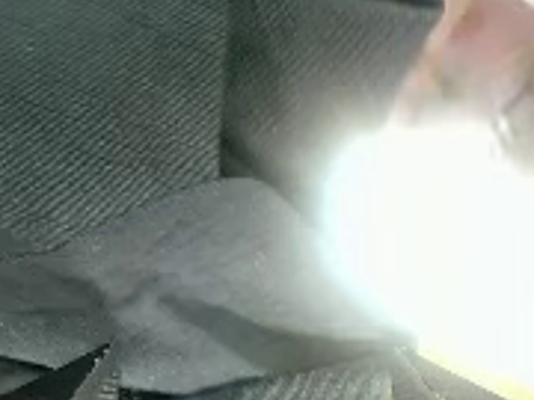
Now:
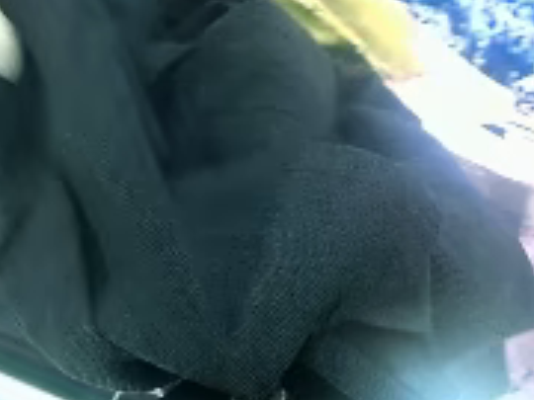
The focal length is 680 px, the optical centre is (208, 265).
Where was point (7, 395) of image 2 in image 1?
out of view
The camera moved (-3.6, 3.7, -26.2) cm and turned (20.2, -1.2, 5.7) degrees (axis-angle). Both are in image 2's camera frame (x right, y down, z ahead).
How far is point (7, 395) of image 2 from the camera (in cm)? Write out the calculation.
Same point in image 1: out of view, so can't triangulate
Depth ~ 48.5 cm
